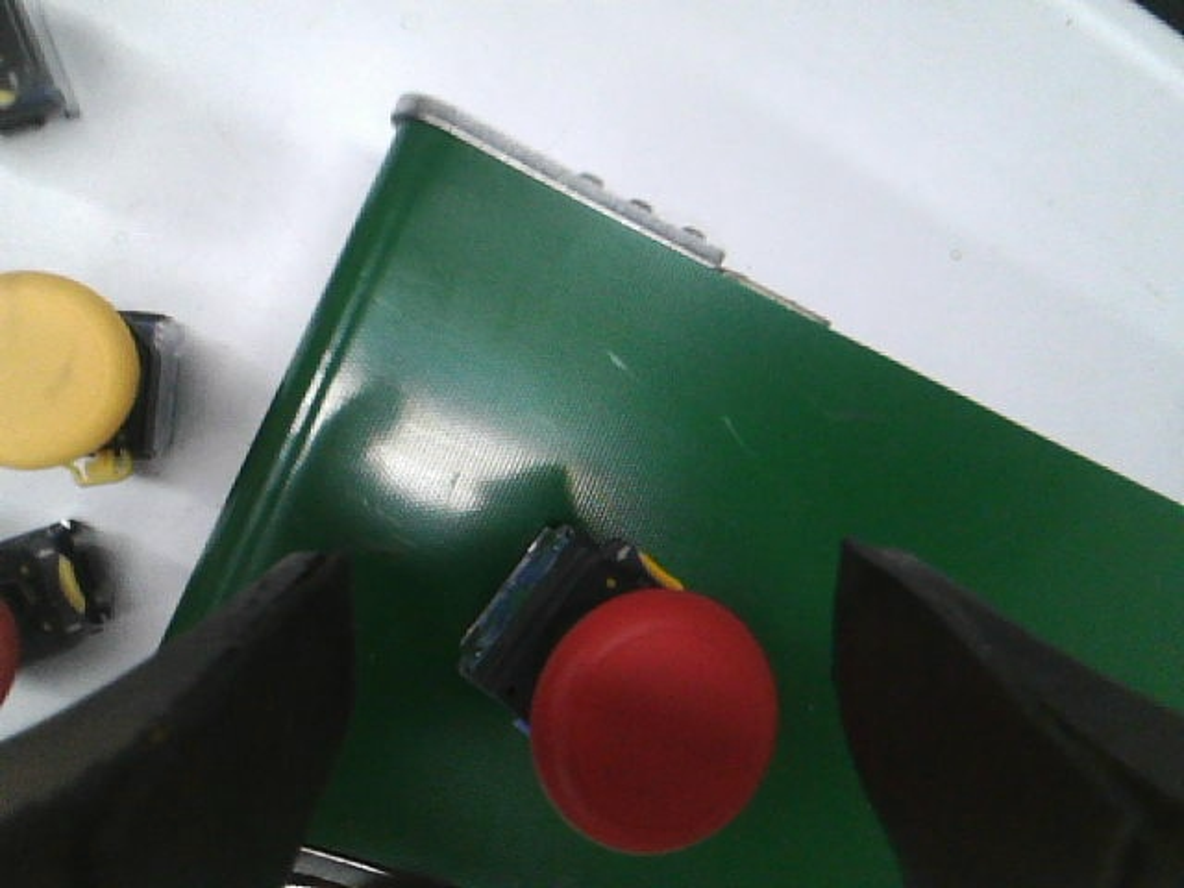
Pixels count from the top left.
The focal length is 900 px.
A hand sweeping in sideways from the right side of the frame would come level with which one first, the red button at (655, 698) or the yellow button at (67, 346)?
Answer: the red button
Which direction, right or left, would the red button at (655, 698) need to go to end up on the other side of the yellow button at (67, 346) as seen by the camera?
Answer: left
